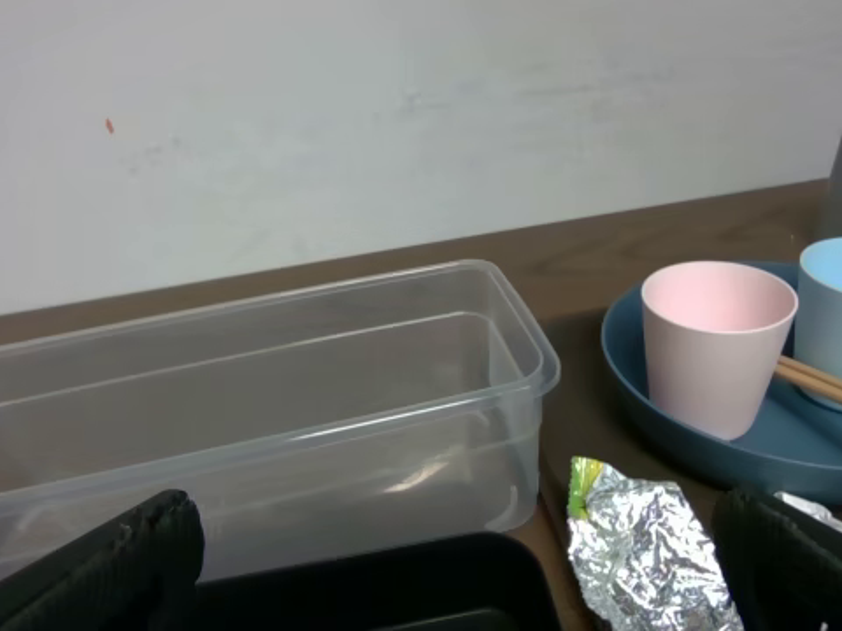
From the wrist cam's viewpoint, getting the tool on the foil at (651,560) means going down.
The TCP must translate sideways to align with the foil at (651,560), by 84mm right.
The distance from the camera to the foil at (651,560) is 238mm.
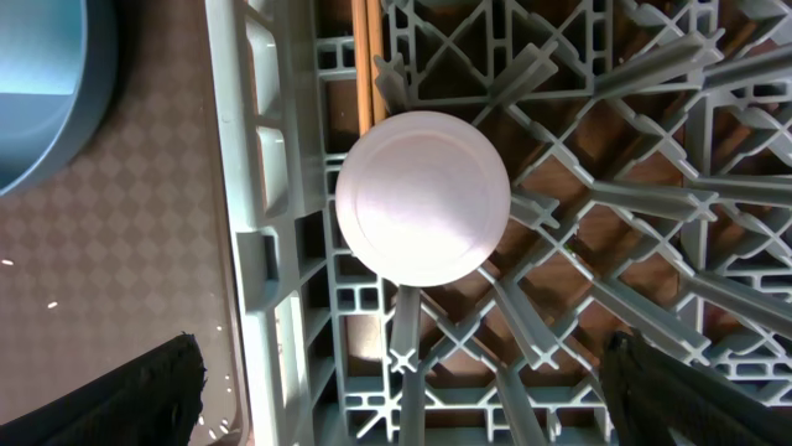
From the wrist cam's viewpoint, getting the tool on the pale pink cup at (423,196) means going up.
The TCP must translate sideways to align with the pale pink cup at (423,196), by 10mm right.
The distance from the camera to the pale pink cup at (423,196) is 126mm.
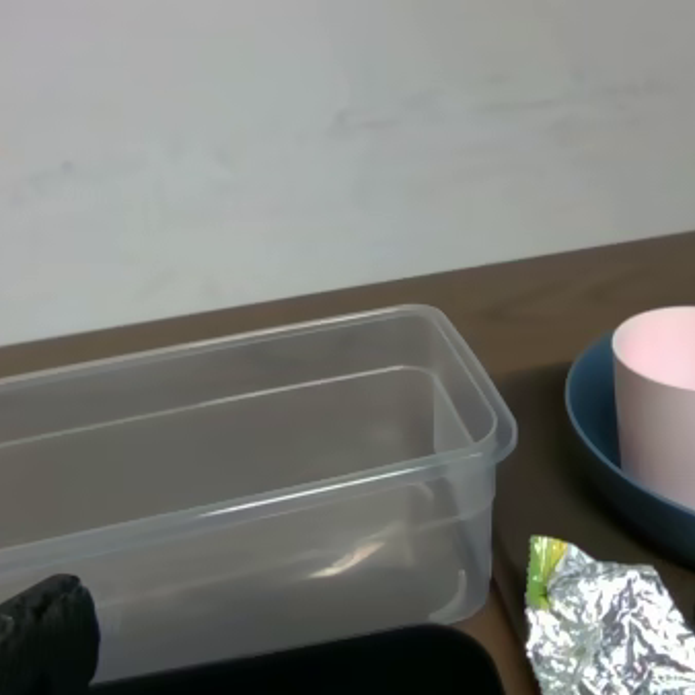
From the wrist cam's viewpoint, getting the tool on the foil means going down.
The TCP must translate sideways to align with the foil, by 84mm right.
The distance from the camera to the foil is 240mm.
